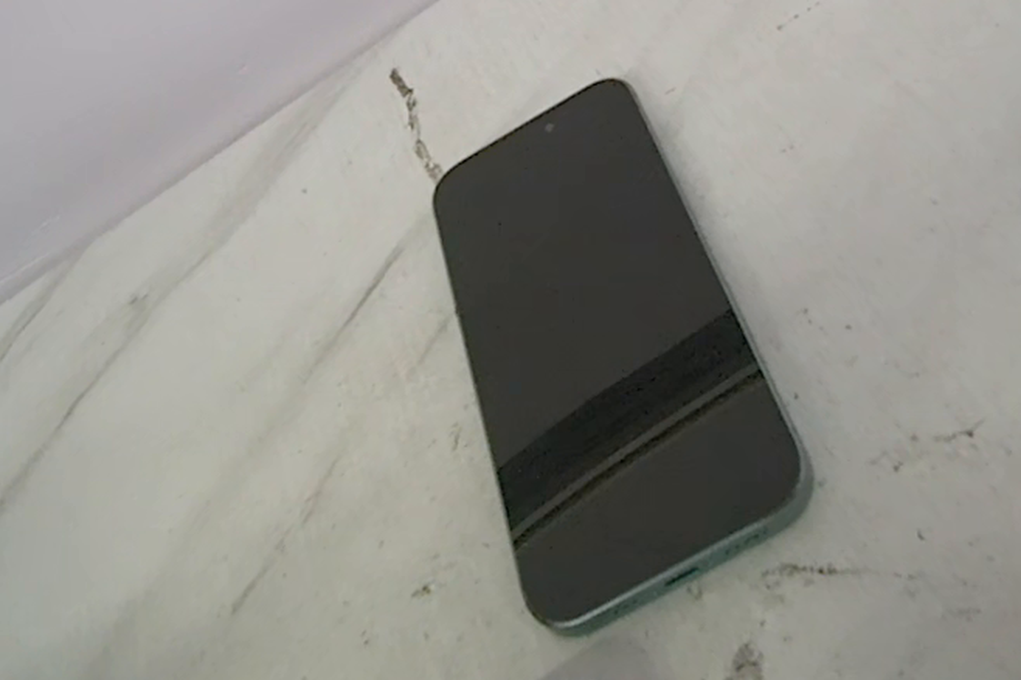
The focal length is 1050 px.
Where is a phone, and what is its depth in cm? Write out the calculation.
Pixel: (644, 449)
Opposite edges: (481, 408), (725, 292)
Size in the image = √((725 − 481)² + (408 − 292)²) = 270 px
True size ≈ 7.0 cm
Depth = focal length × true size / size in the image = 1050 × 7.0 / 270 = 27.2 cm
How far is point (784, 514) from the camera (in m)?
0.227
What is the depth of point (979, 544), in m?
0.211
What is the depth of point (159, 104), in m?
0.430
